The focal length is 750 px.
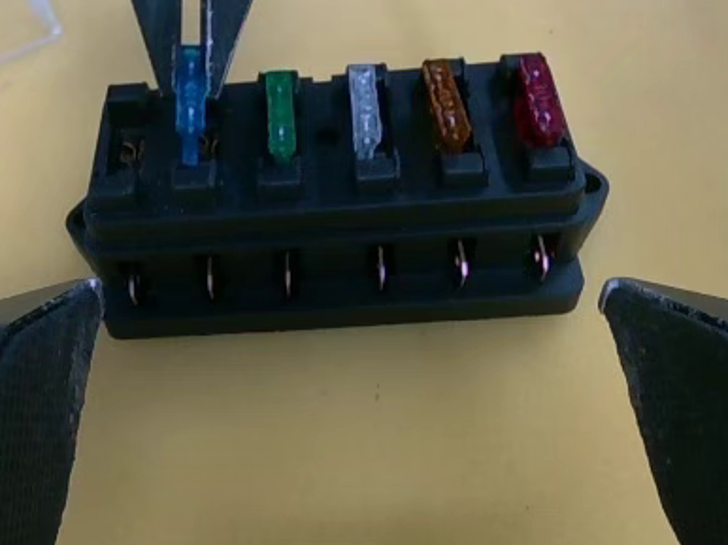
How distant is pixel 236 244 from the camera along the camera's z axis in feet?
0.441

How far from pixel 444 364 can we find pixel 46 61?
134mm

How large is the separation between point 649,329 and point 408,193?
0.169 ft

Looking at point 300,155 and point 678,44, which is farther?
point 678,44

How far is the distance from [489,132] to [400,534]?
0.242ft

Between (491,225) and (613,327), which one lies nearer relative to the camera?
(613,327)

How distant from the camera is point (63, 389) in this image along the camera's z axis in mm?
86

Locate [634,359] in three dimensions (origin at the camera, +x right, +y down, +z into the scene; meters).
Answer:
(0.035, 0.011, 0.100)

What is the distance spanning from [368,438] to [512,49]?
107mm

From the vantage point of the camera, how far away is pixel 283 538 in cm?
12.4

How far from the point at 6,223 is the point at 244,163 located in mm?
66

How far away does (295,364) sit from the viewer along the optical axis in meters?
0.144

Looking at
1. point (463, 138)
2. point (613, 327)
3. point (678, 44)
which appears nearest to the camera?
point (613, 327)

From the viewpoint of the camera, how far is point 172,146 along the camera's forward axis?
0.137 meters

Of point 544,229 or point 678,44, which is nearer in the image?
point 544,229

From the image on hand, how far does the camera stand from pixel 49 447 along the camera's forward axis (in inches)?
3.15

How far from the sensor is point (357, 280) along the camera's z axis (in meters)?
0.146

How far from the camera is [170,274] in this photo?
140 millimetres

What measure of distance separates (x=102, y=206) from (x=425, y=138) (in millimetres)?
61

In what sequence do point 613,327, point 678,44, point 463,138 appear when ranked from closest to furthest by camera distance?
1. point 613,327
2. point 463,138
3. point 678,44

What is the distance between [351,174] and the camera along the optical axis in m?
0.136

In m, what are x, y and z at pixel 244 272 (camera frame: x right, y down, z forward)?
(-0.023, 0.000, 0.141)

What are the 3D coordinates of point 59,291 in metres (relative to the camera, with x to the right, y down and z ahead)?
(-0.039, 0.002, 0.090)
